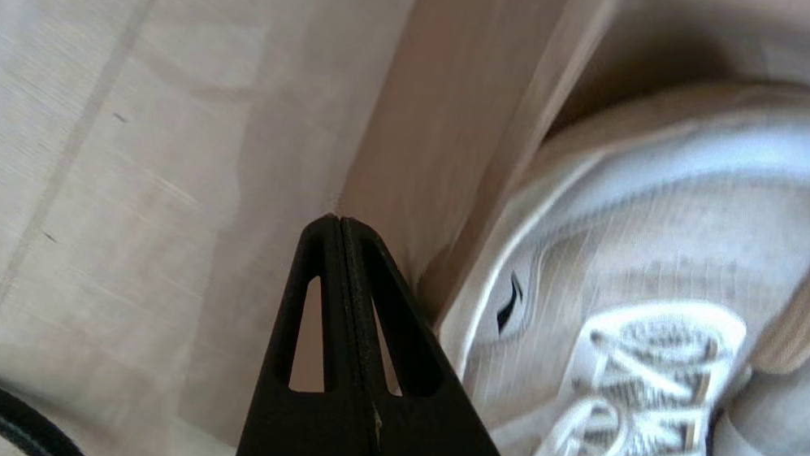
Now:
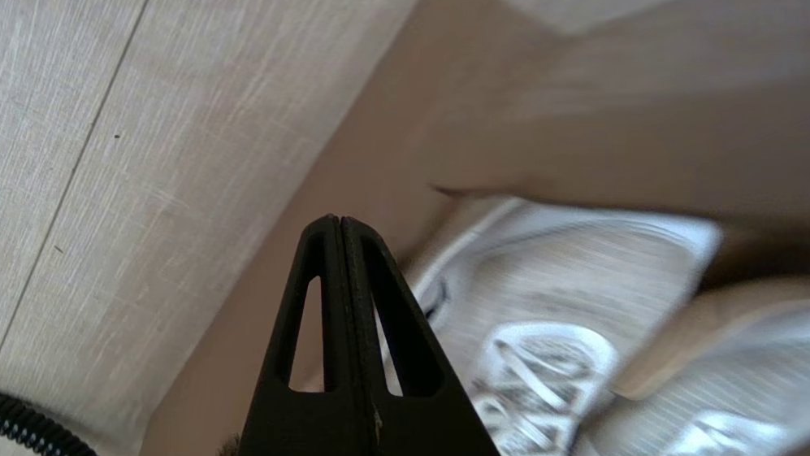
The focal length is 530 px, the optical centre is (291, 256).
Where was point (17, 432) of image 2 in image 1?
out of view
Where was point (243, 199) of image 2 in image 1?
[253, 195]
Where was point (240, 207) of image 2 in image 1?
[248, 203]
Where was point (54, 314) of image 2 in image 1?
[39, 305]
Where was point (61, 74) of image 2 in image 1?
[62, 44]
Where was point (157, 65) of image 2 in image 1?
[169, 41]
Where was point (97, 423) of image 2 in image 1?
[79, 421]
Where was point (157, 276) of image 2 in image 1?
[153, 271]
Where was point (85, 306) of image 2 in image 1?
[73, 297]
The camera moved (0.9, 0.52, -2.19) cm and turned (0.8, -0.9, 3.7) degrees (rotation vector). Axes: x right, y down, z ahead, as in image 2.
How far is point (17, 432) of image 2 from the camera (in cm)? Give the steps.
Match in image 1: out of view, so can't triangulate
Depth: about 34.5 cm
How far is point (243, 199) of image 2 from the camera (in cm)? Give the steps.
Match in image 1: (253, 195)
Lens distortion: small
With the camera's turn undone = (253, 195) rotated by (-0.8, 0.9, -3.7) degrees = (258, 205)
Shift in x = 258 - 243 = 15 px
Pixels from centre = 258 - 291 = -33 px
Depth = (focal length * move right - pixels from centre * move ahead) / shift = (530 * 0.9 - (-33) * (-2.19)) / 15 = (477 - 72.27) / 15 = 404.73 / 15 = 27.0 cm
